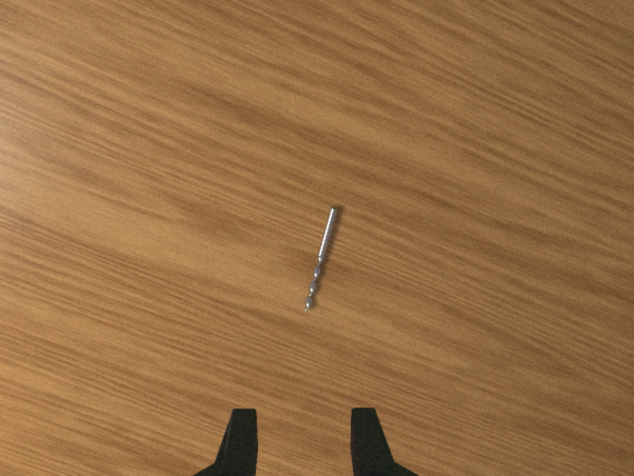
Lateral offset direction of the point at (103,78) relative to the TCP: left or right? left
What's the lateral misalignment of the drill bit relative to the jaws, in cm? Positive means right. 1
To center the gripper on the point at (260,230), go left or right? left
Looking at this frame, how far are the fingertips from the point at (170,423), in cm? 16
Ignoring left-right and up-down, how far ahead of the fingers along the approach axis is the drill bit, in cm? 11
wrist view, how much up or down to line the jaws with the point at (103,78), in cm? Positive means down. -8
Along the tool's pointing axis, how far past the tip is the point at (260,230), in cm? 12
how far do I still have to push forward to be even with the point at (103,78)
(Unit: cm) 11
